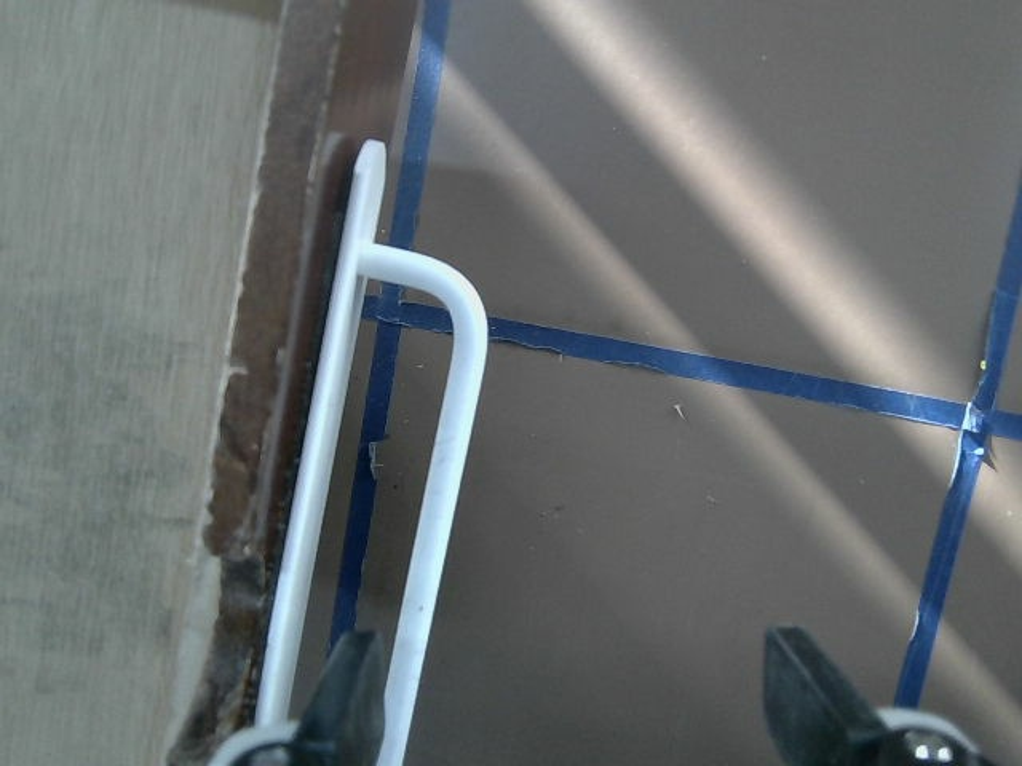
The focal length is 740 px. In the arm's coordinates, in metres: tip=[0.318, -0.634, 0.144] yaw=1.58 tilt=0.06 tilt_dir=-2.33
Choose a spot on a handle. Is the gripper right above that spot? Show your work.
Handle: pixel (439, 511)
Spot straight below the gripper: (563, 505)
Error right in the picture: about -0.028 m
Error up in the picture: about 0.030 m
Picture right, in the arm's axes = (cos(yaw), sin(yaw)) = (cos(1.58), sin(1.58)) = (-0.009, 1.000)
Picture up, in the arm's axes = (-sin(yaw), cos(yaw)) = (-1.000, -0.009)
Move = error right * picture right + error up * picture up = -0.028 * (-0.009, 1.000) + 0.030 * (-1.000, -0.009) = (-0.030, -0.028) m
New position = tip + move = (0.318, -0.634) + (-0.030, -0.028) = (0.288, -0.662) m
Length of the move = sqrt((-0.030)^2 + (-0.028)^2) = 0.041 m
Lined up (within 0.02 m)? 0.041 >= 0.02, so no
